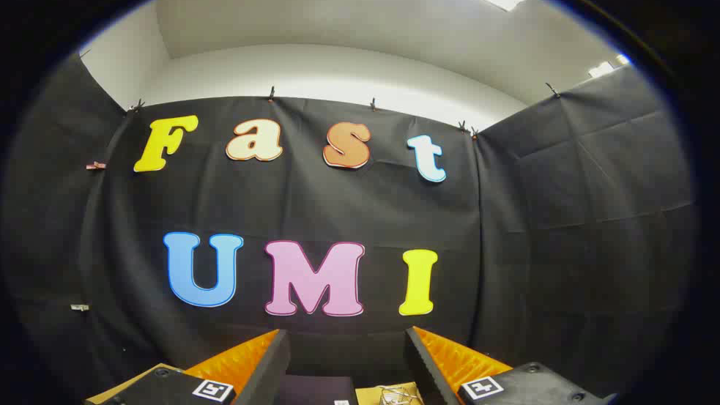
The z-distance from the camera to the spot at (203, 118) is 92.2 centimetres.
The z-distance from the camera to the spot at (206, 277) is 69.6 centimetres.
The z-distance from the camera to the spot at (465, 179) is 115.6 centimetres.
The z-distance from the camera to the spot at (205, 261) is 71.7 centimetres.
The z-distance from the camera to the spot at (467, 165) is 120.1 centimetres.
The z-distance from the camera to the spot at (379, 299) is 82.1 centimetres.
